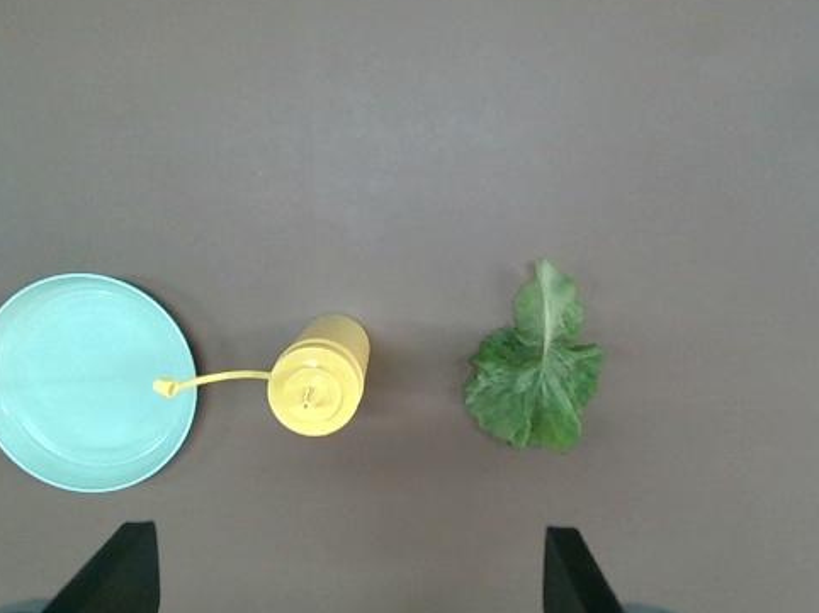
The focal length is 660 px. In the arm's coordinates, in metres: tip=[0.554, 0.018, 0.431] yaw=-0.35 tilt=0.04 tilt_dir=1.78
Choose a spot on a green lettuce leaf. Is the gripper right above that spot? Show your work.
Green lettuce leaf: pixel (530, 384)
Going straight down, the gripper lands at: (394, 328)
Offset right in the image ≈ 0.121 m
Offset up in the image ≈ -0.051 m
Image right, in the arm's axes = (cos(yaw), sin(yaw)) = (cos(-0.35), sin(-0.35)) = (0.939, -0.343)
Image up, in the arm's axes = (-sin(yaw), cos(yaw)) = (0.343, 0.939)
Move = offset right × image right + offset up × image up = 0.121 × (0.939, -0.343) + (-0.051) × (0.343, 0.939) = (0.096, -0.089) m
Target = tip + move = (0.554, 0.018) + (0.096, -0.089) = (0.650, -0.071) m
Length of the move = √(0.096² + (-0.089)²) = 0.131 m
Lined up (within 0.02 m)? 0.131 ≥ 0.02, so no
